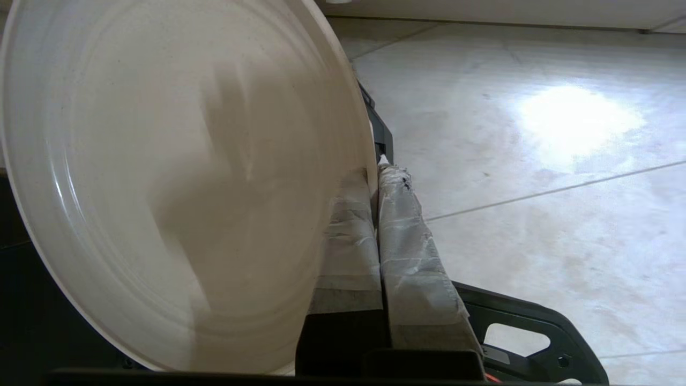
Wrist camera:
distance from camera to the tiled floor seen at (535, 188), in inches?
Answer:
23.6 inches
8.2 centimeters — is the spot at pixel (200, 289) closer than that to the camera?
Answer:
No
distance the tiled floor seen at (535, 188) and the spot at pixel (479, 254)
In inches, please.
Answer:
6.1 inches
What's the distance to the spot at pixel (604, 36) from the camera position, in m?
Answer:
0.525 meters
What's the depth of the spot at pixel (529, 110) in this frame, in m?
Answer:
0.575 meters
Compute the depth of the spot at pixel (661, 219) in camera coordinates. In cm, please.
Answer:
56.2 centimeters
